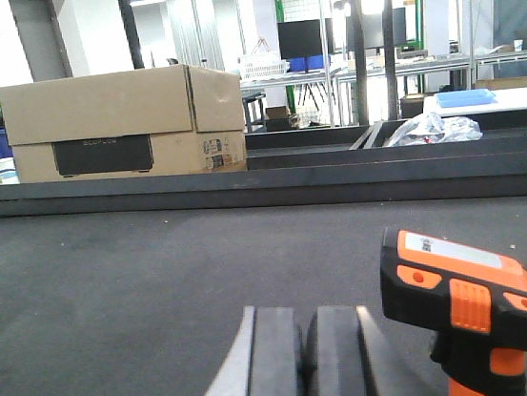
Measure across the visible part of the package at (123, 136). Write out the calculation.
True size ≈ 22.2 cm
Opposite edges: (119, 73), (126, 176)
Apparent size = √((126 - 119)² + (176 - 73)²) = 103 px
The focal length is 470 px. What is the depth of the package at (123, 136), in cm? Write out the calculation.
Depth = focal length × true size / apparent size = 470 × 22.2 / 103 = 101.3 cm
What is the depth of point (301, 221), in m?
0.864
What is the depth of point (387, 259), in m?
0.266
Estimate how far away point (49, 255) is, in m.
0.870
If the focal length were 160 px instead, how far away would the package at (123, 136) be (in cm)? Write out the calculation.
Depth = focal length × true size / apparent size = 160 × 22.2 / 103 = 34.5 cm
